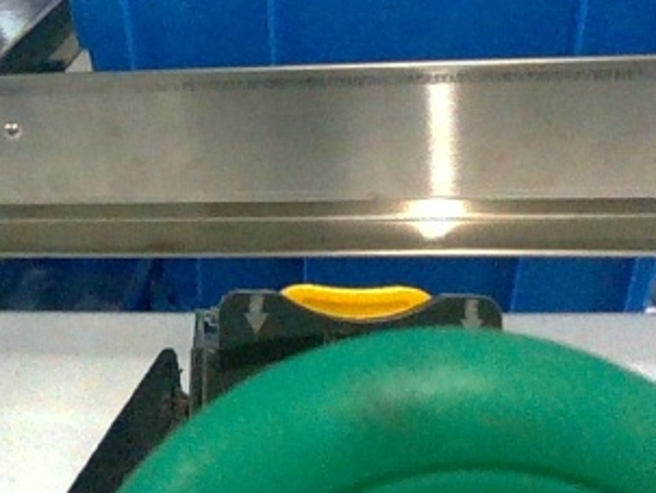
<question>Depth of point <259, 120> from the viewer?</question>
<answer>38.5cm</answer>
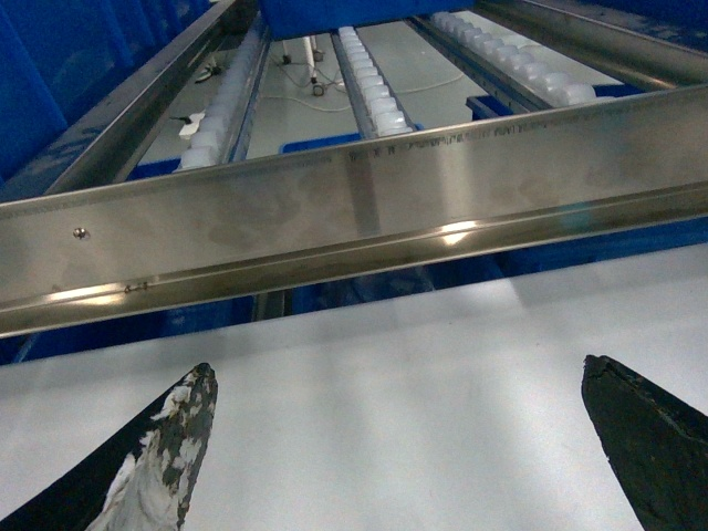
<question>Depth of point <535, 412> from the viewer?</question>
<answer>31.8cm</answer>
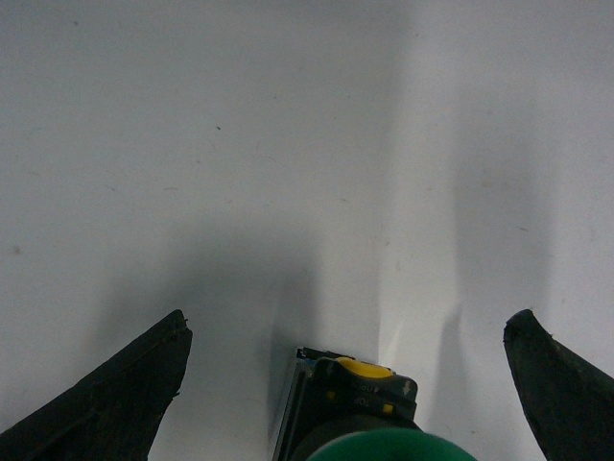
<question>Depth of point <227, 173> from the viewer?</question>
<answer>12.7cm</answer>
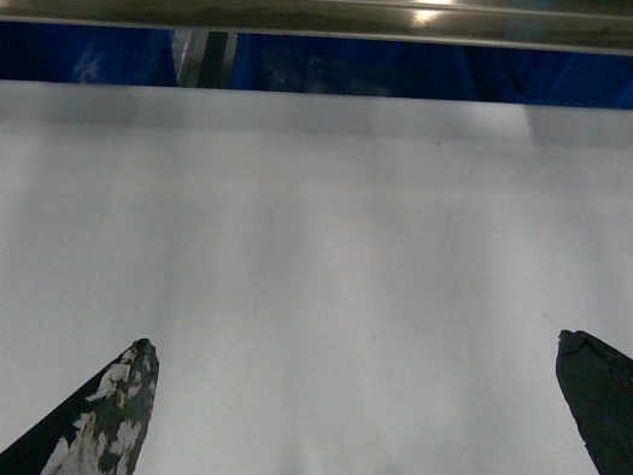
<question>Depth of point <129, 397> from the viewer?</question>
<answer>8.4cm</answer>
